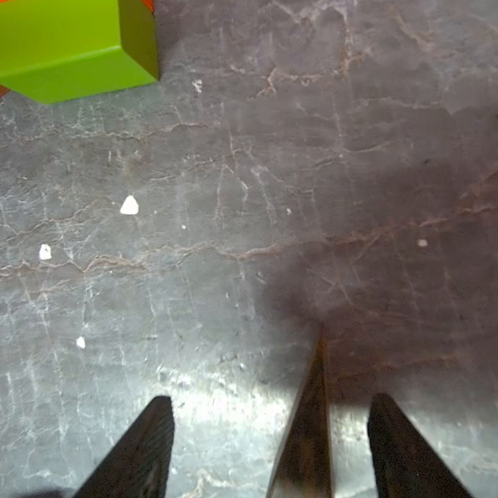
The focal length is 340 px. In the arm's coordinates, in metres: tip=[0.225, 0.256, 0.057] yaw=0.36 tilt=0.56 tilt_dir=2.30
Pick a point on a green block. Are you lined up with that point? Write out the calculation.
Green block: pixel (72, 36)
Where the gripper would land: (293, 362)
Error right in the picture: about -0.081 m
Error up in the picture: about 0.119 m
Picture right, in the arm's axes = (cos(yaw), sin(yaw)) = (cos(0.36), sin(0.36)) = (0.936, 0.352)
Picture up, in the arm's axes = (-sin(yaw), cos(yaw)) = (-0.352, 0.936)
Move = error right * picture right + error up * picture up = -0.081 * (0.936, 0.352) + 0.119 * (-0.352, 0.936) = (-0.118, 0.083) m
Goal = tip + move = (0.225, 0.256) + (-0.118, 0.083) = (0.107, 0.339) m
Length of the move = sqrt((-0.118)^2 + 0.083^2) = 0.144 m
Lined up (within 0.02 m)? 0.144 >= 0.02, so no
